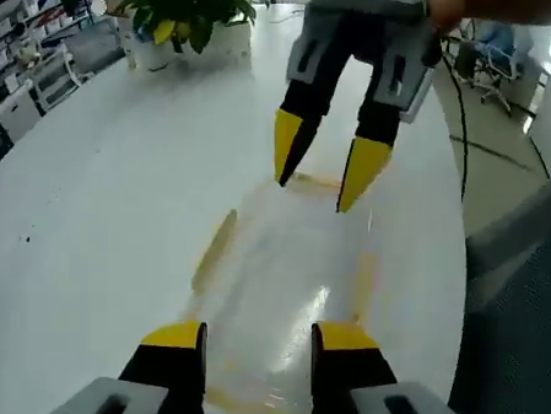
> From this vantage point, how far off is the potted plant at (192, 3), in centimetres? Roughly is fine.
The potted plant at (192, 3) sits about 42 centimetres away.
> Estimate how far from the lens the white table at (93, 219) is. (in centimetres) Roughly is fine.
It's roughly 31 centimetres from the lens.
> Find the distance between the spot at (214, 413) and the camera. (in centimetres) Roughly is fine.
Around 16 centimetres.
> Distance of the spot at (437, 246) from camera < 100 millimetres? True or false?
False
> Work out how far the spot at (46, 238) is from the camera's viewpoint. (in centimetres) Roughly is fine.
I'd estimate 29 centimetres.
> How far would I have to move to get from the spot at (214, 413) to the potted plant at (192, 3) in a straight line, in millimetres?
The distance is about 683 millimetres.
